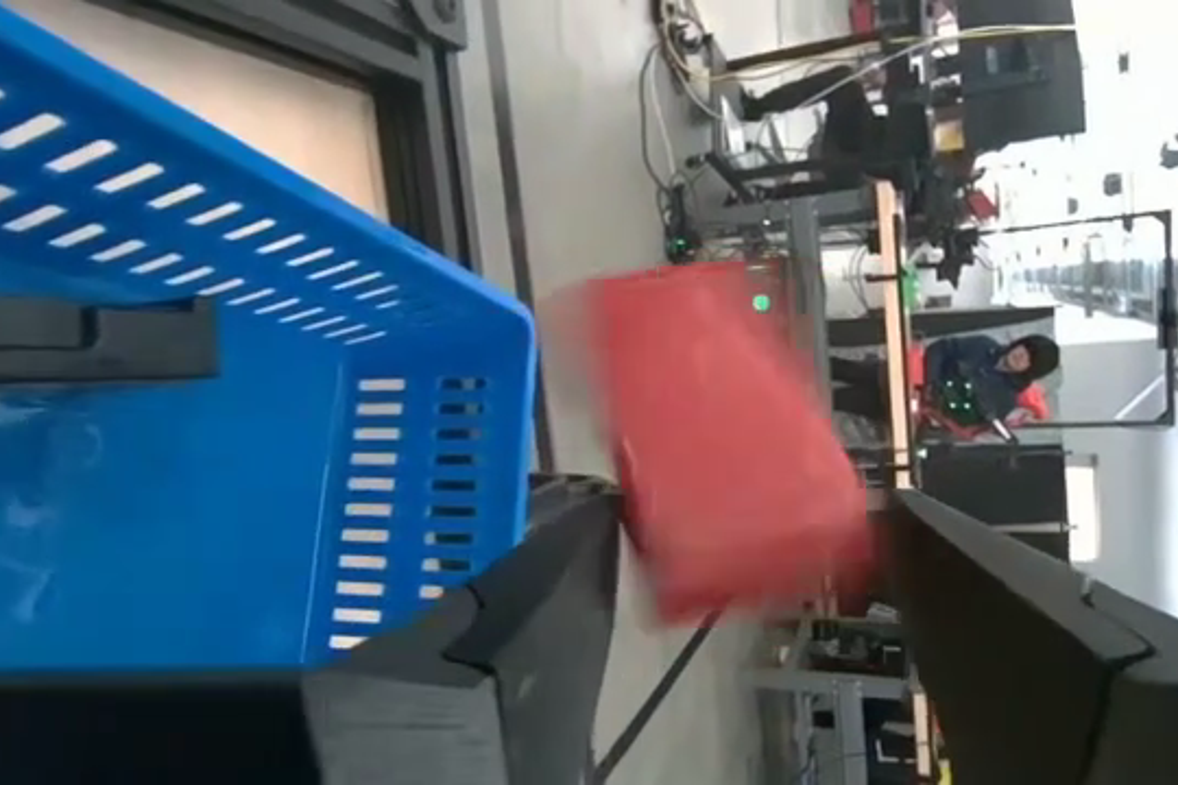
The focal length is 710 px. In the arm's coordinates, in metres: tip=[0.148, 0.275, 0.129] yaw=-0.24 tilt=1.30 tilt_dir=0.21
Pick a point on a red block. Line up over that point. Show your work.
Red block: pixel (725, 445)
Going straight down, the gripper lands at: (761, 523)
Offset right in the image ≈ -0.002 m
Offset up in the image ≈ 0.012 m
Image right, in the arm's axes = (cos(yaw), sin(yaw)) = (cos(-0.24), sin(-0.24)) = (0.971, -0.238)
Image up, in the arm's axes = (-sin(yaw), cos(yaw)) = (0.238, 0.971)
Move = offset right × image right + offset up × image up = -0.002 × (0.971, -0.238) + 0.012 × (0.238, 0.971) = (0.001, 0.012) m
Target = tip + move = (0.148, 0.275) + (0.001, 0.012) = (0.149, 0.287) m
Distance to move = √(0.001² + 0.012²) = 0.012 m
Already lined up (within 0.02 m)? 0.012 < 0.02, so yes
